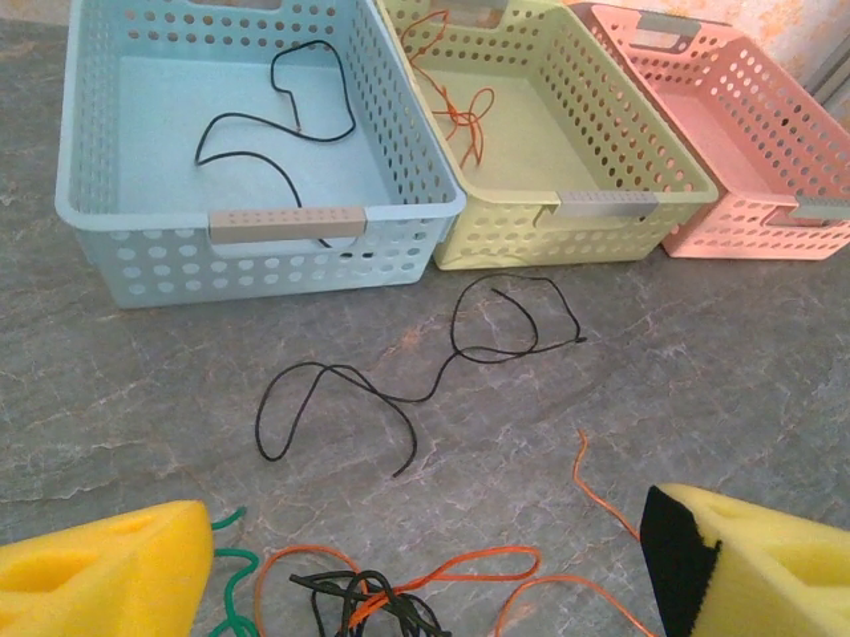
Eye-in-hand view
Placing a thin print of this photo face down on a lightbox and looking down through the paper, which side would the blue basket located at <266, 259> appear on: right or left? Answer in JSON.
Answer: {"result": "right"}
Suppose someone pokes the blue basket located at <266, 259> so it slides right in the picture; does it go toward the centre or away from the centre of the frame? Answer in JSON.
Answer: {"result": "toward the centre"}
